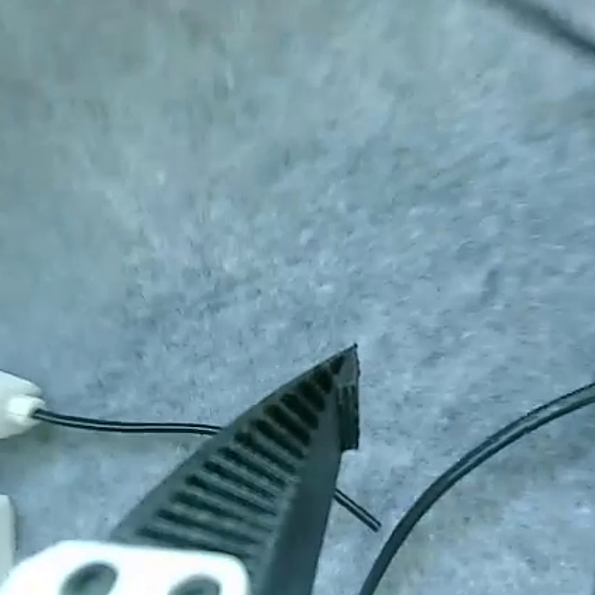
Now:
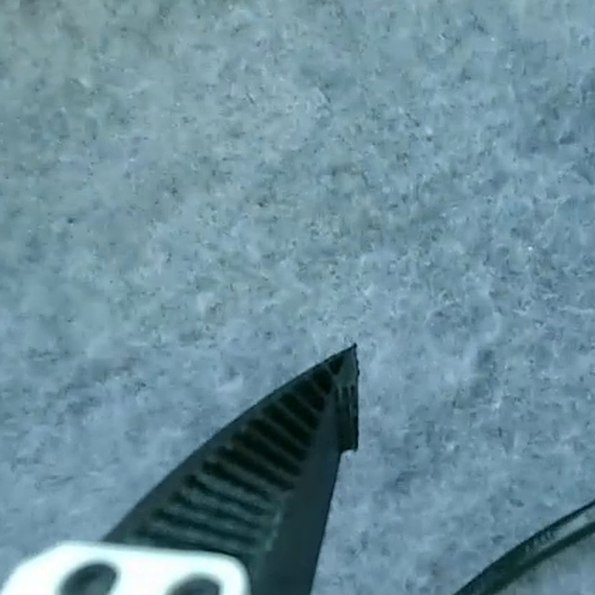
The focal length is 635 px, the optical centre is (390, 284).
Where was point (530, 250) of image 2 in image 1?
[523, 206]
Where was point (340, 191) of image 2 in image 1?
[397, 164]
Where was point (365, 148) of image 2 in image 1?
[416, 136]
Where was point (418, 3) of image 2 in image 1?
[455, 43]
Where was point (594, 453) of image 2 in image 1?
[561, 342]
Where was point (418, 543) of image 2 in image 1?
[440, 402]
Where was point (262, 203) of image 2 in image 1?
[344, 171]
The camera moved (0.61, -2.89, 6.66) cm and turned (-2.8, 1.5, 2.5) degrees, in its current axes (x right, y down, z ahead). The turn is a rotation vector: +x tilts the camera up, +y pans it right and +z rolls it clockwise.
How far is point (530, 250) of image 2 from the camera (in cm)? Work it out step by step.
In image 1: (523, 206)
Lens distortion: small
Without the rotation = (523, 206) rotated by (2.8, -1.5, -2.5) degrees = (502, 169)
Disparity in y = 169 − 250 = -81 px
Pixels from centre = 169 − 284 = -115 px
Depth = (focal length × move down − pixels from centre × move ahead) / disparity = (635 × (-2.89) − (-115) × 6.66) / (-81) = (-1835.15 − (-765.9)) / (-81) = -1069.25 / (-81) = 13.2 cm
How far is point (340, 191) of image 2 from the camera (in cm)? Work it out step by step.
In image 1: (397, 164)
Lens distortion: small
Without the rotation = (397, 164) rotated by (2.8, -1.5, -2.5) degrees = (374, 132)
Disparity in y = 132 − 191 = -59 px
Pixels from centre = 132 − 284 = -152 px
Depth = (focal length × move down − pixels from centre × move ahead) / disparity = (635 × (-2.89) − (-152) × 6.66) / (-59) = (-1835.15 − (-1012.32)) / (-59) = -822.83 / (-59) = 13.9 cm
